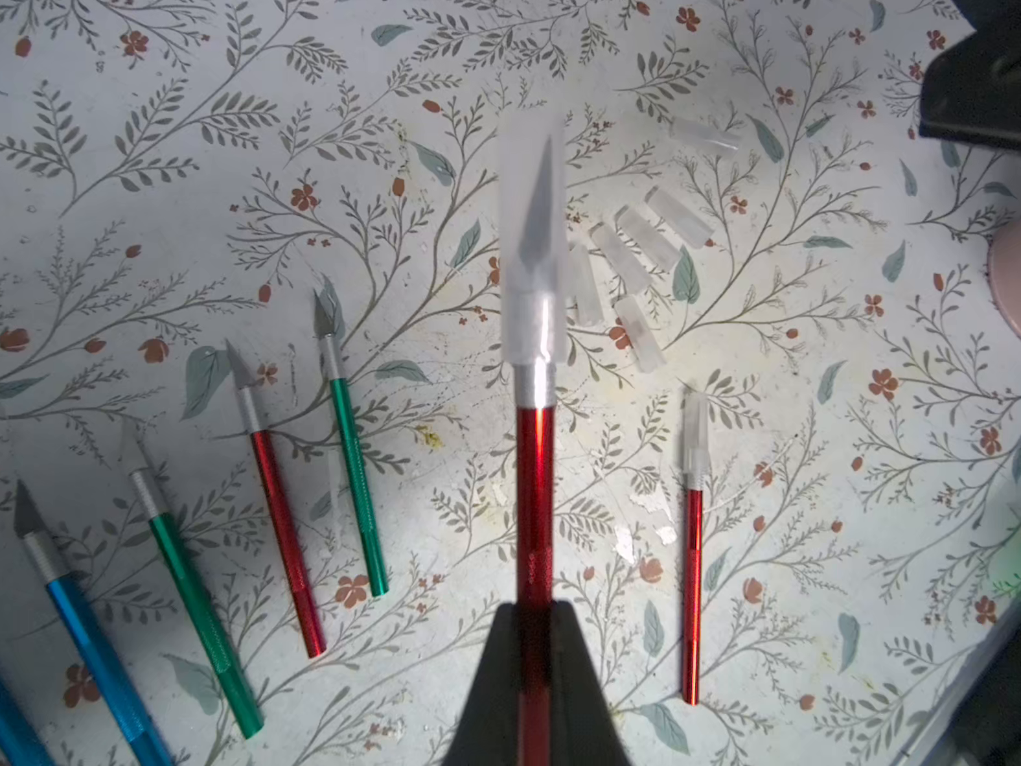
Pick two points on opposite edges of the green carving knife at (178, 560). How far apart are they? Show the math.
True span ≈ 13.0 cm
Endpoints: (123, 436), (256, 732)
Span in the image = √((256 - 123)² + (732 - 436)²) = 325 px
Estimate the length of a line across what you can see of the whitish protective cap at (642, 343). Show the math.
True span ≈ 4.0 cm
Endpoints: (621, 297), (655, 369)
Span in the image = √((655 - 621)² + (369 - 297)²) = 80 px
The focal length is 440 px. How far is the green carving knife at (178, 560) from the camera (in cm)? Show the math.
Depth = focal length · true span / span in the image = 440 · 13.0 / 325 = 17.6 cm
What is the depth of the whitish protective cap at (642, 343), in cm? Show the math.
Depth = focal length · true span / span in the image = 440 · 4.0 / 80 = 22.0 cm
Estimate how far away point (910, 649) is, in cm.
23.6
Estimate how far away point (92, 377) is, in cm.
19.4
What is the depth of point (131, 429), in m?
0.19
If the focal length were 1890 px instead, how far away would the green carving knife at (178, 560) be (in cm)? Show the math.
Depth = focal length · true span / span in the image = 1890 · 13.0 / 325 = 75.6 cm
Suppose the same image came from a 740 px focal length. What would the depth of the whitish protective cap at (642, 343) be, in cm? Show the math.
Depth = focal length · true span / span in the image = 740 · 4.0 / 80 = 37.0 cm
